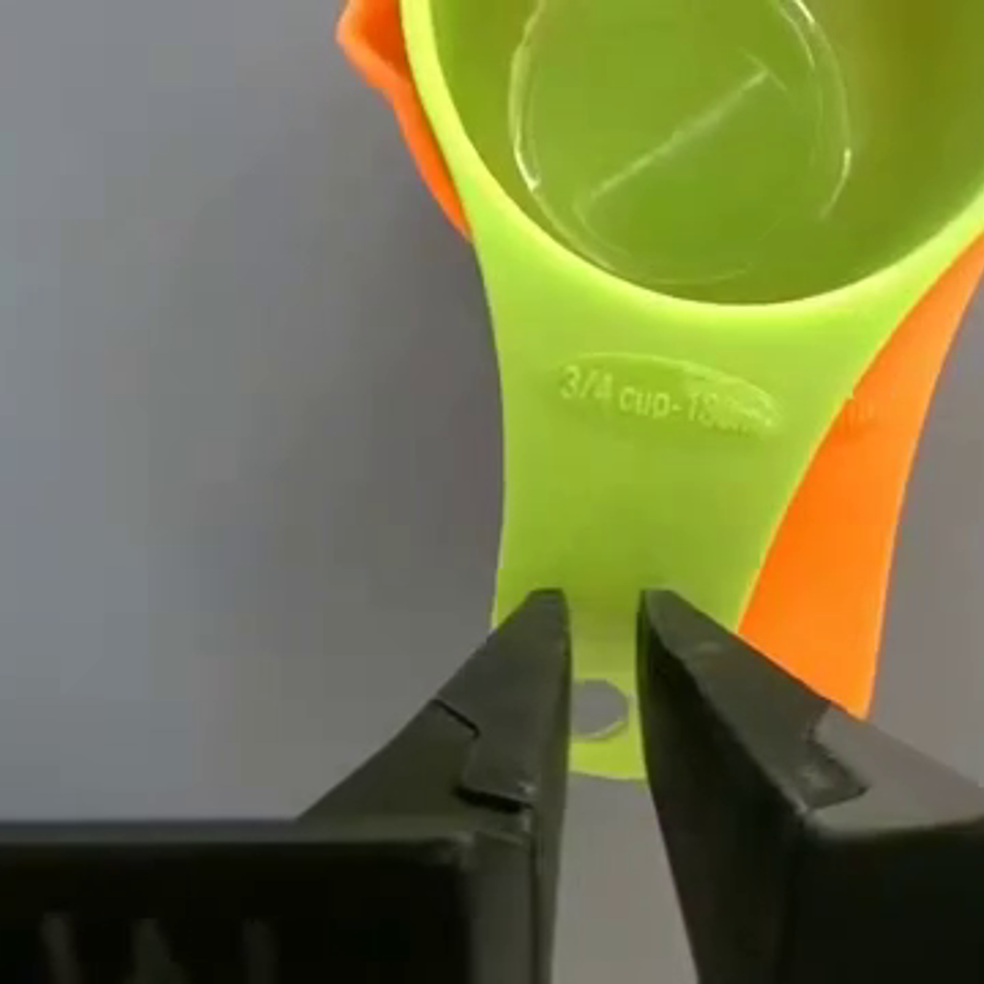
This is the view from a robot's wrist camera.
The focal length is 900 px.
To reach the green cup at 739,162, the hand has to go right.
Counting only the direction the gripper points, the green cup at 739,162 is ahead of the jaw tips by three centimetres.
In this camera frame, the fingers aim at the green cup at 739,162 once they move up.
